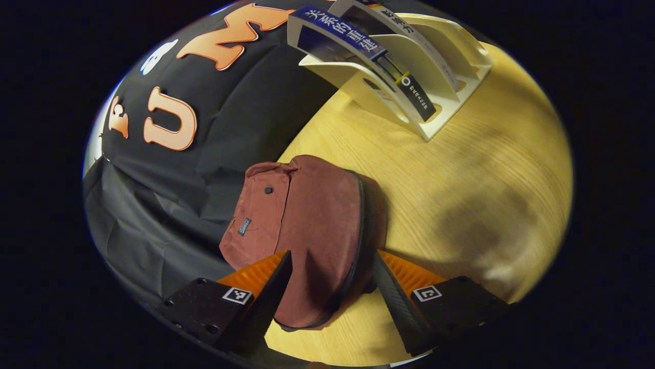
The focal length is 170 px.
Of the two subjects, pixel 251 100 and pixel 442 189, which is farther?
pixel 251 100

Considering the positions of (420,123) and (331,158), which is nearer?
(420,123)

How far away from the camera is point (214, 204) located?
0.65 metres

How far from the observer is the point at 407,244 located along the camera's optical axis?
16.0cm

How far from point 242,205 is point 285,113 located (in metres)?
0.40

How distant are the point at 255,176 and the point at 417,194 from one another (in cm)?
37.7

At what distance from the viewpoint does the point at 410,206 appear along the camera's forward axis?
0.582 ft

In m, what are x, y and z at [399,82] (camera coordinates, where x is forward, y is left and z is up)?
(0.139, -0.082, 0.137)

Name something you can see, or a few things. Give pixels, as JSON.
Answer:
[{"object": "schoolbag", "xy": [307, 231]}]

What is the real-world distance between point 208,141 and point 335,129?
0.52m

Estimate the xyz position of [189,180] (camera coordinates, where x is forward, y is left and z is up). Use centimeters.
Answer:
(60.4, 69.3, 3.5)

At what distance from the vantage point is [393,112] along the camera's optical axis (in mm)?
189

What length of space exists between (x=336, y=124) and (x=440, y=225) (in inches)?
14.95

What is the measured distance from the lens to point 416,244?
0.15m

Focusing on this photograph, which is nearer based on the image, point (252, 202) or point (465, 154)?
point (465, 154)

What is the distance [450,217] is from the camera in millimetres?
134

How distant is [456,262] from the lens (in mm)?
107

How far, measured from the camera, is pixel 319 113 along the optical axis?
57.1 cm
